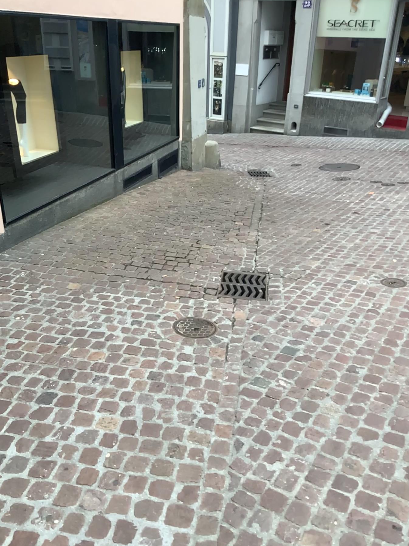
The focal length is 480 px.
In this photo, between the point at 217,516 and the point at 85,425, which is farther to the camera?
the point at 85,425

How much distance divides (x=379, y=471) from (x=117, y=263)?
2629mm

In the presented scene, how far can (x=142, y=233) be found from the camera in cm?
464

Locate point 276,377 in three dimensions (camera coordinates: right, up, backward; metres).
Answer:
(0.39, -0.57, -2.63)

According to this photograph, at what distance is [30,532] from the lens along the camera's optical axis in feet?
5.66

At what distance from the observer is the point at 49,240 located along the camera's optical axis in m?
4.39

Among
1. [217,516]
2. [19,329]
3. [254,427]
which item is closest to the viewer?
[217,516]

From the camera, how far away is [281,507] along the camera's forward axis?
1854mm

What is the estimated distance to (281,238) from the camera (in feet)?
15.6

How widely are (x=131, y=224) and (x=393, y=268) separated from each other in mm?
2485

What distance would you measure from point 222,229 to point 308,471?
3.15 metres

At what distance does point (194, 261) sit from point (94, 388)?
1874mm

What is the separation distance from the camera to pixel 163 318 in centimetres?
323

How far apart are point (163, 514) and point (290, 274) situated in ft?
8.11

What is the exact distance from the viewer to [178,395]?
2.48 m

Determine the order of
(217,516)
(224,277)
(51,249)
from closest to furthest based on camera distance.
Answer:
(217,516) < (224,277) < (51,249)

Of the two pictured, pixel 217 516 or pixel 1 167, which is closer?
pixel 217 516

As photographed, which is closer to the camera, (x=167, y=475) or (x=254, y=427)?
(x=167, y=475)

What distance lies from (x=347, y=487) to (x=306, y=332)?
1238 millimetres

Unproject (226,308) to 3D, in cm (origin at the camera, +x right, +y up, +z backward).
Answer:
(16, -25, -340)

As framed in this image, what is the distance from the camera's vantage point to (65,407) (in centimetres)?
235

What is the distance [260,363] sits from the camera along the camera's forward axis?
2.76m

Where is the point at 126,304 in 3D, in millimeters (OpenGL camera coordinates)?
(-546, -220, -3375)
